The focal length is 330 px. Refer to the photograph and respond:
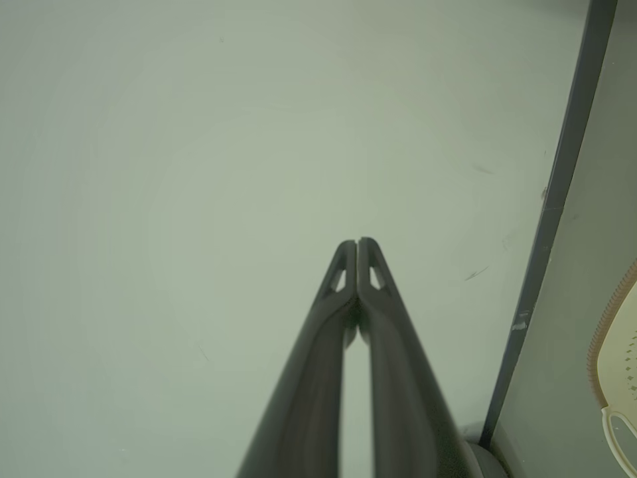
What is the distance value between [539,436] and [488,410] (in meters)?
0.292

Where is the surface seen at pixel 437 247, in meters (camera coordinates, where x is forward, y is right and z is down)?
(0.671, 0.254, 0.017)

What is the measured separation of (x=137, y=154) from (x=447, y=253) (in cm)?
59.9

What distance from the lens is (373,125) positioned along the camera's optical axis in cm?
52.7

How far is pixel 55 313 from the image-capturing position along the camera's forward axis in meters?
0.650

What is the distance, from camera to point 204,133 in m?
0.515

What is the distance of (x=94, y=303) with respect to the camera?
25.73 inches

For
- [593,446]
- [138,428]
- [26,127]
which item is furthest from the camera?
[138,428]

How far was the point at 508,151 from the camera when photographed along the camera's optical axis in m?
0.560

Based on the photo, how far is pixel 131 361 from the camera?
2.456ft

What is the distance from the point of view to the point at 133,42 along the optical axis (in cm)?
44.0

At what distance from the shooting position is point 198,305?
0.673 metres

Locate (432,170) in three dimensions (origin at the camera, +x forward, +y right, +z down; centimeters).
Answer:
(57.6, 20.9, -12.3)

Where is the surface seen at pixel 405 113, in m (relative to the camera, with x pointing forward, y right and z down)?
(0.518, 0.144, -0.204)

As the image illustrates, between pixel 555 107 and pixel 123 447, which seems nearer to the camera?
pixel 555 107

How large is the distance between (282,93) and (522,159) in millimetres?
443

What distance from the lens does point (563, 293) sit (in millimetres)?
641

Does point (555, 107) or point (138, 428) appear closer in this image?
point (555, 107)

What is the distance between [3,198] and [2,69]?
19.6 cm

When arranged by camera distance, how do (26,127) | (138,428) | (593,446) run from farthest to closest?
(138,428)
(593,446)
(26,127)

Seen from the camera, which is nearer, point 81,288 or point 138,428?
point 81,288

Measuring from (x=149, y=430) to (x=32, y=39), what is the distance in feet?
3.008

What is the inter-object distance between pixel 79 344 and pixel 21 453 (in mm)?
509
